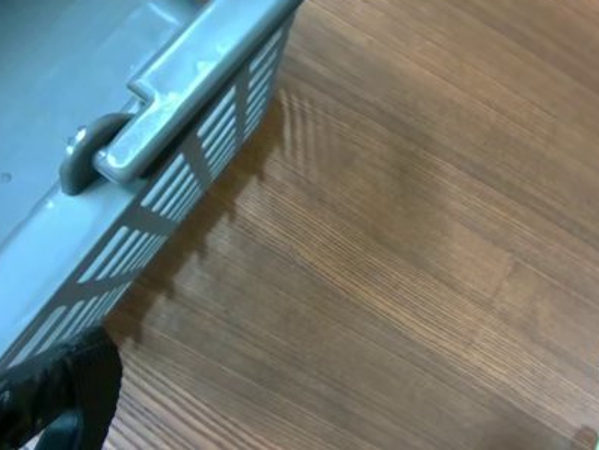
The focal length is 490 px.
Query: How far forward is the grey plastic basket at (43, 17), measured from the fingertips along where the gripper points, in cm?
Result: About 30.4 centimetres
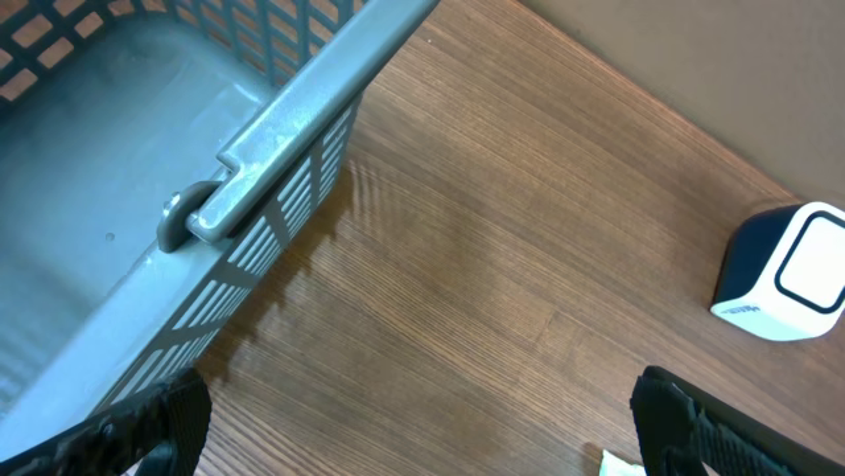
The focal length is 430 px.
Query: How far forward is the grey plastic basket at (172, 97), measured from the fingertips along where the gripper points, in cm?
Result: About 30.9 centimetres
